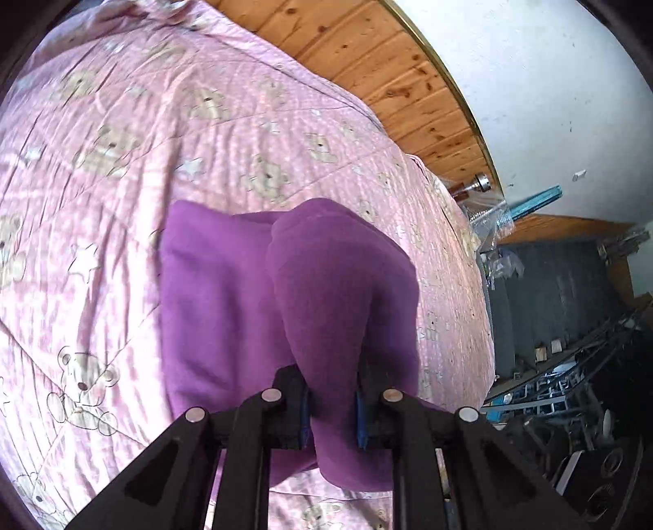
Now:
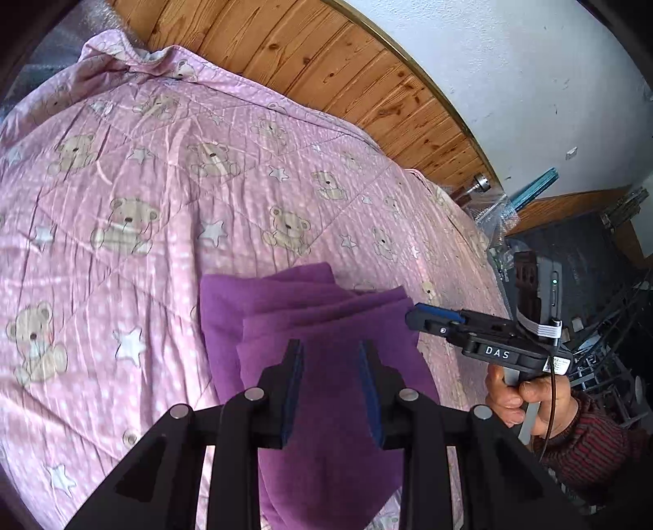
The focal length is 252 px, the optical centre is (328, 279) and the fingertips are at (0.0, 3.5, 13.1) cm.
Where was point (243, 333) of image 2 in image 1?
[204, 263]
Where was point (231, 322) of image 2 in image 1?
[194, 251]
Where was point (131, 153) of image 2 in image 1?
[130, 88]
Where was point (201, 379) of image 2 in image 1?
[146, 306]
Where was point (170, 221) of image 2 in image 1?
[151, 151]
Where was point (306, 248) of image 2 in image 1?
[283, 200]
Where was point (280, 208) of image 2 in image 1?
[265, 158]
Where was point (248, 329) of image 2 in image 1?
[210, 261]
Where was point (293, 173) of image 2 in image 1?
[285, 129]
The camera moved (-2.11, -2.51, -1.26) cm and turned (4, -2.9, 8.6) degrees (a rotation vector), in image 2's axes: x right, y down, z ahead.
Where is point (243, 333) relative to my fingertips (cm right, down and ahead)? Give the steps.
Match in image 1: (204, 263)
Lens distortion: too large to triangulate
Depth by eye ≈ 16.4 cm
Right of the camera ≈ -5.9 cm
Down from the camera ≈ 3.7 cm
From the fingertips = (right, down, depth) - fingertips = (-5.9, 3.7, 16.4) - (0.0, 3.5, 13.1) = (-5.9, 0.2, 3.3) cm
If I closed now, would that point be between the fingertips? no
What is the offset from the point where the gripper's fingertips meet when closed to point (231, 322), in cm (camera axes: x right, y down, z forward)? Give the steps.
Match in image 1: (194, 251)
Lens distortion: too large to triangulate
Depth by eye ≈ 16.4 cm
Right of the camera ≈ -6.8 cm
Down from the camera ≈ 2.9 cm
From the fingertips = (right, down, depth) - fingertips = (-6.8, 2.9, 16.4) - (0.0, 3.5, 13.1) = (-6.8, -0.6, 3.3) cm
If I closed now, would that point be between the fingertips? no
